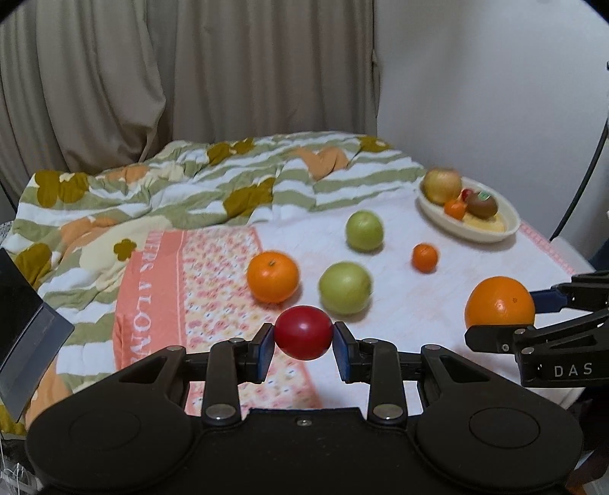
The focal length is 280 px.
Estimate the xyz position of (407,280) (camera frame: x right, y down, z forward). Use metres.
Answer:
(0.125, 0.018, 0.334)

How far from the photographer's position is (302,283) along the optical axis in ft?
1.09

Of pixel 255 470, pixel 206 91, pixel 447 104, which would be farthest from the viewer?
pixel 206 91

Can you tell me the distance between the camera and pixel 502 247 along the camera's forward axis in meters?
0.38

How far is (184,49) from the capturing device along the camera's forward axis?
0.93 m

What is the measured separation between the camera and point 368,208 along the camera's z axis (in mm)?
458

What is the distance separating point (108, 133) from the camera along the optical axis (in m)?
0.98

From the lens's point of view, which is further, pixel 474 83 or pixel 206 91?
pixel 206 91

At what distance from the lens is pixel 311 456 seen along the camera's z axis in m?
0.05

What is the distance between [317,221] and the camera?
16.74 inches

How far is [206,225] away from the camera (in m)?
0.74

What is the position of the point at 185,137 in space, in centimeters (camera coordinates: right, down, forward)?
(-60.4, -64.7, 124.6)

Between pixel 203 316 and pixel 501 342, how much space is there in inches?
10.95

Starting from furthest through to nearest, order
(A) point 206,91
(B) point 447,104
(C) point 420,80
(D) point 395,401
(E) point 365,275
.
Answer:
(A) point 206,91
(C) point 420,80
(B) point 447,104
(E) point 365,275
(D) point 395,401

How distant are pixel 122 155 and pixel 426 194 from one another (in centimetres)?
132.2

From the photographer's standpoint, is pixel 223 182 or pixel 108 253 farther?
pixel 223 182

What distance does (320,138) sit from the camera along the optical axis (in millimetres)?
1266

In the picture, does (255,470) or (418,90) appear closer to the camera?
(255,470)

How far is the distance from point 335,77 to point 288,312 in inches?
62.13

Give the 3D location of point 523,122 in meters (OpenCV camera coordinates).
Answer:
(0.732, -0.480, 0.649)

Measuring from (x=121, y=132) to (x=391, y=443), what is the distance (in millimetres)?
1461

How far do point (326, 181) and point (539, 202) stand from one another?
76.2cm

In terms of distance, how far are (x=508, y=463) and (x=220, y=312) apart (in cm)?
29.6
